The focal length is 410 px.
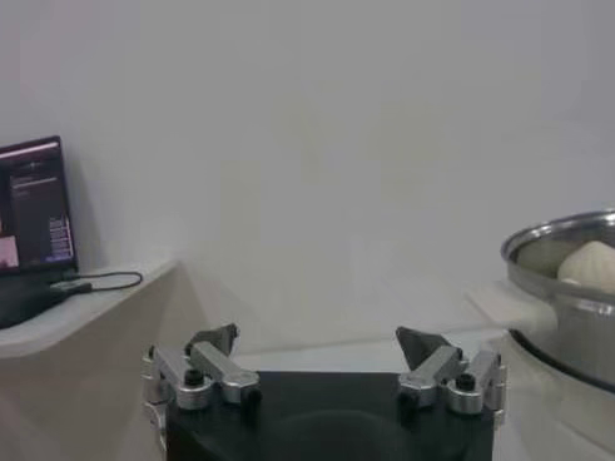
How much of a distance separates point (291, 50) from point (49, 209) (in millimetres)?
527

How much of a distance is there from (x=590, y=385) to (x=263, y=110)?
0.598 meters

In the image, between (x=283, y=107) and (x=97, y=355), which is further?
(x=97, y=355)

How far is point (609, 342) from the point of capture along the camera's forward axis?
0.274m

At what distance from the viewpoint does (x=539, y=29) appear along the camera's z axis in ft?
2.090

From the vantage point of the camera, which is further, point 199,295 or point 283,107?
point 199,295

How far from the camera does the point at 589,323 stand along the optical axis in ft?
0.930

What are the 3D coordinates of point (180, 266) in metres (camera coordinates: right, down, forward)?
(-0.240, 0.067, 0.777)

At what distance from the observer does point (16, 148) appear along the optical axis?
760 mm

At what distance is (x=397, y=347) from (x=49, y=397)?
2.431 ft

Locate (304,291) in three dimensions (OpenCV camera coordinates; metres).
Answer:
(-0.005, 0.110, 0.747)

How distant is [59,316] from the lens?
0.517m

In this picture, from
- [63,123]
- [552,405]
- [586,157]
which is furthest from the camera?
[63,123]

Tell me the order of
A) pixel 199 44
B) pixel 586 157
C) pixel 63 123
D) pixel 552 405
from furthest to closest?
pixel 63 123, pixel 199 44, pixel 586 157, pixel 552 405

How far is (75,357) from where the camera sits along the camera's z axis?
0.839 metres

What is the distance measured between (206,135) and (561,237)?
57.1 centimetres

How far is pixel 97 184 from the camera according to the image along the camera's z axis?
2.568ft

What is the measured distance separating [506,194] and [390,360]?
329 millimetres

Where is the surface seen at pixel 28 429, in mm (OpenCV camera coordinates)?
(-612, 434, 883)

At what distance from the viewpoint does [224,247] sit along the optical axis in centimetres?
76.0

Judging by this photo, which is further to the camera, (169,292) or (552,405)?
(169,292)

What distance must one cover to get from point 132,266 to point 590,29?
2.782 feet

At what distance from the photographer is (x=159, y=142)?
2.467ft
